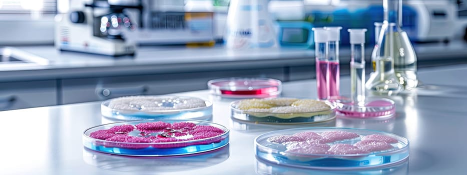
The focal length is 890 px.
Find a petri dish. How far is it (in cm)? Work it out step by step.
Location: (331, 148)
Edges: (255, 145), (408, 150)
Size in the image = √((408 - 255)² + (150 - 145)²) = 153 px
Actual size ≈ 9.7 cm
Distance from the camera = focal length · actual size / size in the image = 890 · 9.7 / 153 = 56.4 cm
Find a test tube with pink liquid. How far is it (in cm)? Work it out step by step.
Location: (333, 61)
Edges: (333, 27), (334, 98)
Size in the image = √((334 - 333)² + (98 - 27)²) = 71 px
Actual size ≈ 6.2 cm
Distance from the camera = focal length · actual size / size in the image = 890 · 6.2 / 71 = 77.7 cm
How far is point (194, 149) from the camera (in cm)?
57.8
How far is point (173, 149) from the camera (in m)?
0.57
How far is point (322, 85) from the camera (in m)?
0.78
